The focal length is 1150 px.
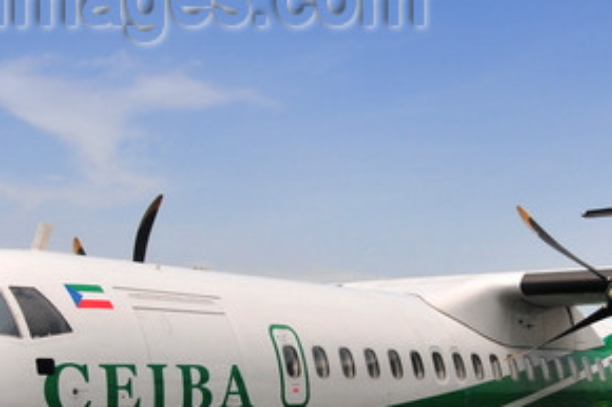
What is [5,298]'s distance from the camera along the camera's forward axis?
34.3 feet

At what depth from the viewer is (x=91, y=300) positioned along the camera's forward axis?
36.4ft

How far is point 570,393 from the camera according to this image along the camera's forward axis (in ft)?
60.5

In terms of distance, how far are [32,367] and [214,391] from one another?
216 centimetres

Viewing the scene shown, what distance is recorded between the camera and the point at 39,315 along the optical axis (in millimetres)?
10555

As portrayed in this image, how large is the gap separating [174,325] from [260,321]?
1.47 metres

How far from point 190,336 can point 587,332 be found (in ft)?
31.8

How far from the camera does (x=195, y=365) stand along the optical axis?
1161 cm

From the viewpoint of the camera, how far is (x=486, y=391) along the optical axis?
54.0 ft

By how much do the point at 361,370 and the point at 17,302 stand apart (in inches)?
199

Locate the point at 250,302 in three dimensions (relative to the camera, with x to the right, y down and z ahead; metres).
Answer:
(-0.63, 1.14, 13.10)

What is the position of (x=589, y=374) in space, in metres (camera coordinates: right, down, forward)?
(4.75, 2.87, 18.93)

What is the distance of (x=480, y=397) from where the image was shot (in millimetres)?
16333

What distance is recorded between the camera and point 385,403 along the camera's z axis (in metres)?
14.4

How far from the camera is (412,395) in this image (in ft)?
49.2

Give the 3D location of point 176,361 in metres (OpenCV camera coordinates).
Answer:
(-1.29, 1.58, 11.41)

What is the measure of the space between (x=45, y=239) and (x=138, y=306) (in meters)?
2.05

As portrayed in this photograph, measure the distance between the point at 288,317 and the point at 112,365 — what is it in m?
3.10
